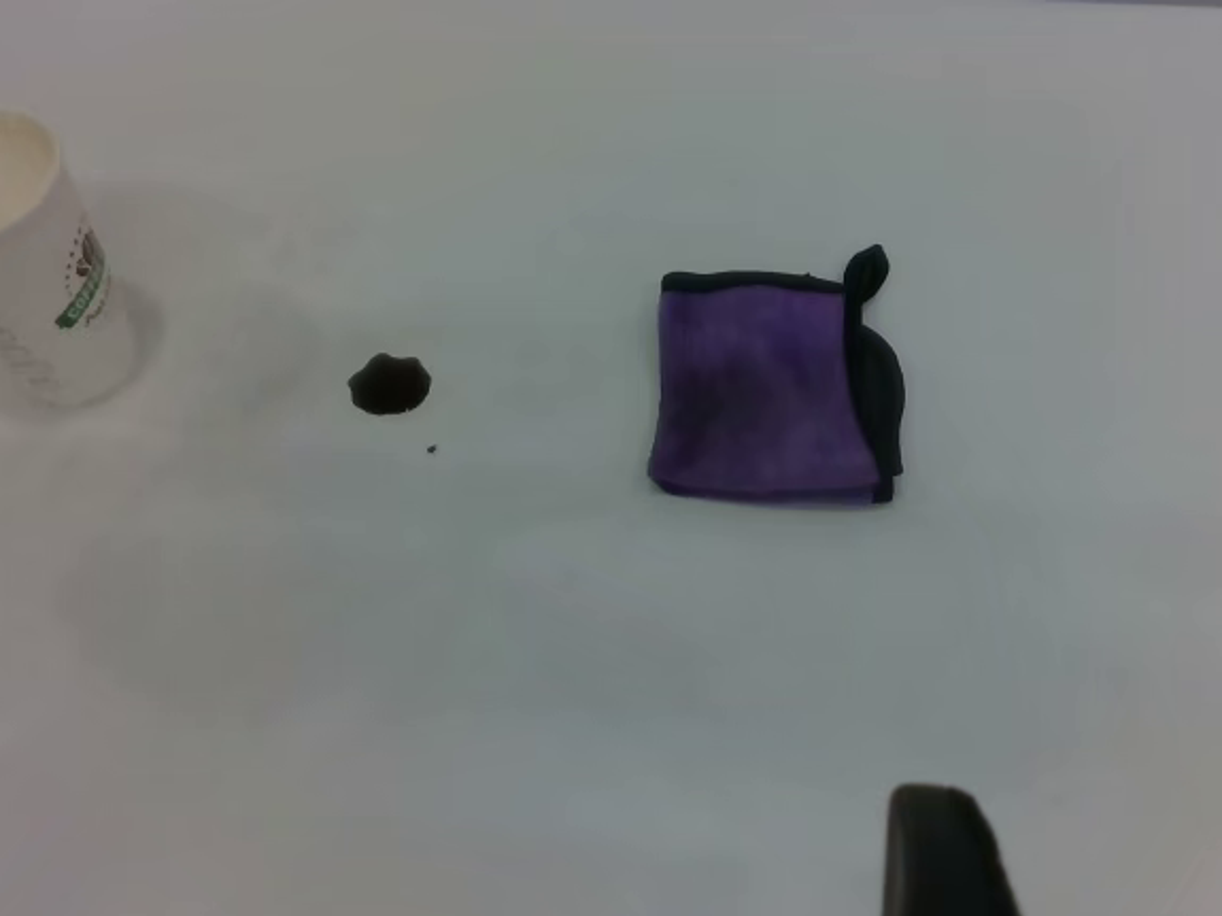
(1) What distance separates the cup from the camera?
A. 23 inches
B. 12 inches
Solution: A
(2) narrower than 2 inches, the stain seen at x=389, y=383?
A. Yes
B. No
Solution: A
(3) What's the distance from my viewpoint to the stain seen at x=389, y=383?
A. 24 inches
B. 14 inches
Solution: A
